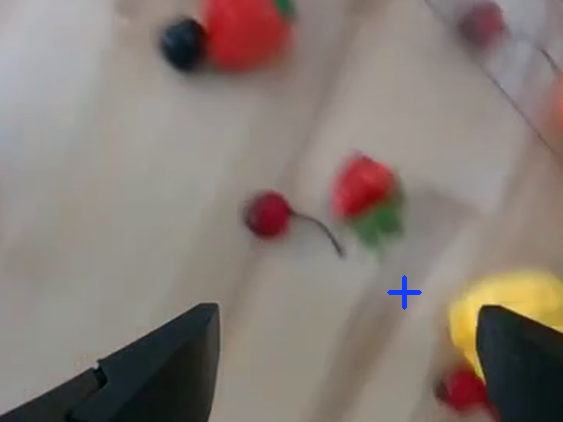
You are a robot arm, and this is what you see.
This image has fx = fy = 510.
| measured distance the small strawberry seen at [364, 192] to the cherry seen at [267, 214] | 45 millimeters |
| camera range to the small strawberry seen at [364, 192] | 221 millimeters |
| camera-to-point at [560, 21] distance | 256 millimeters |
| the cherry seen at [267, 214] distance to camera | 231 millimeters |
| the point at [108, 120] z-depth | 261 millimeters |
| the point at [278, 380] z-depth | 238 millimeters |
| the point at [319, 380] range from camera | 237 millimeters |
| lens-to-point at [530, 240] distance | 241 millimeters |
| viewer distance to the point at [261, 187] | 252 millimeters |
